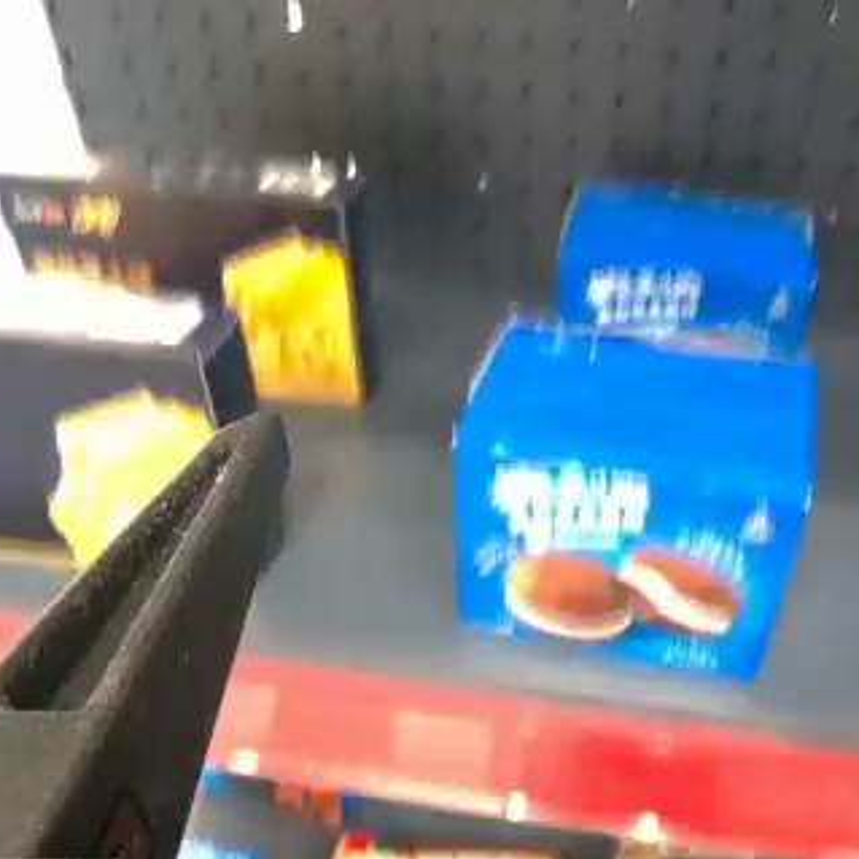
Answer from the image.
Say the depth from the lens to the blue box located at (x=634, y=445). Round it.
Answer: about 27 cm
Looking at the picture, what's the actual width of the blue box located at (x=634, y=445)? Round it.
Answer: about 11 cm
